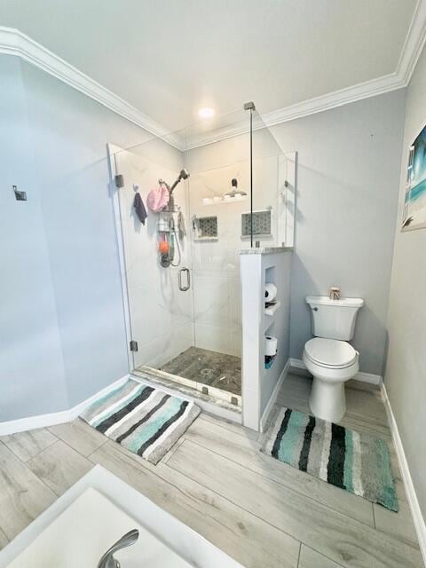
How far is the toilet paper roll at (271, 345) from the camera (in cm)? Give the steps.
Opposite edges: (271, 336), (271, 356)
Physical span ≈ 14.8 cm
Span in pixels = 356 - 336 = 20 px
Focal length ≈ 230 px
Distance from the camera = focal length · physical span / span in pixels = 230 · 14.8 / 20 = 170.2 cm
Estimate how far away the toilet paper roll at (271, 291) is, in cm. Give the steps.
Opposite edges: (270, 282), (271, 302)
Physical span ≈ 13.9 cm
Span in pixels = √((271 - 270)² + (302 - 282)²) = 20 px
Distance from the camera = focal length · physical span / span in pixels = 230 · 13.9 / 20 = 159.8 cm
